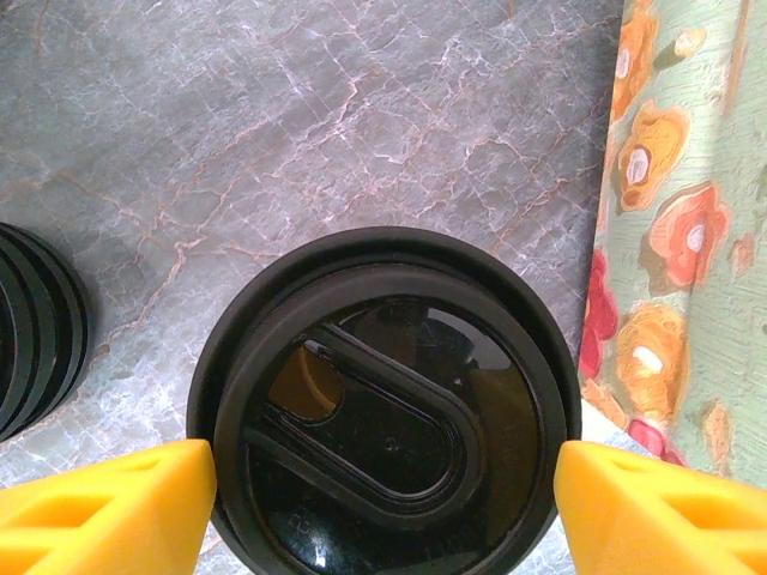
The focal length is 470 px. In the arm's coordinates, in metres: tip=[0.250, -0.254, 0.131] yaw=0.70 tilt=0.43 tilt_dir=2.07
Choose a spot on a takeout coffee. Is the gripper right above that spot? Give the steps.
Takeout coffee: pixel (384, 413)
Where the gripper would land: (382, 455)
Offset right in the image ≈ 0.000 m
Offset up in the image ≈ 0.009 m
Image right, in the arm's axes = (cos(yaw), sin(yaw)) = (cos(0.70), sin(0.70)) = (0.765, 0.644)
Image up, in the arm's axes = (-sin(yaw), cos(yaw)) = (-0.644, 0.765)
Move = offset right × image right + offset up × image up = 0.000 × (0.765, 0.644) + 0.009 × (-0.644, 0.765) = (-0.006, 0.007) m
New position = tip + move = (0.250, -0.254) + (-0.006, 0.007) = (0.244, -0.247) m
Distance to move = √((-0.006)² + 0.007²) = 0.009 m
Lined up (within 0.02 m)? 0.009 < 0.02, so yes
